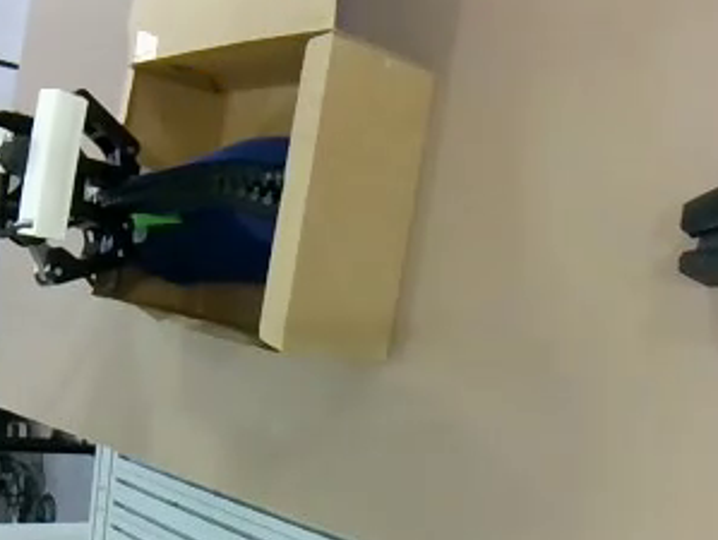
The camera sees the spot at pixel (491, 385) at a depth of 19 inches.
The z-distance from the camera to the spot at pixel (142, 212) is 22 inches.
The straight-line distance between the spot at pixel (142, 212) and the spot at pixel (159, 486) is 19 inches.
The 3D distance between the spot at pixel (140, 373) and the spot at pixel (349, 109) comes to 14 inches.
In this image, the depth of the spot at pixel (159, 486) is roughly 37 inches.
Seen from the camera, of the spot at pixel (32, 344) and the spot at pixel (421, 202) the further one is the spot at pixel (32, 344).
In camera coordinates, the spot at pixel (140, 373) has a depth of 29 inches.
The z-distance from the camera to the spot at pixel (349, 109) is 19 inches.
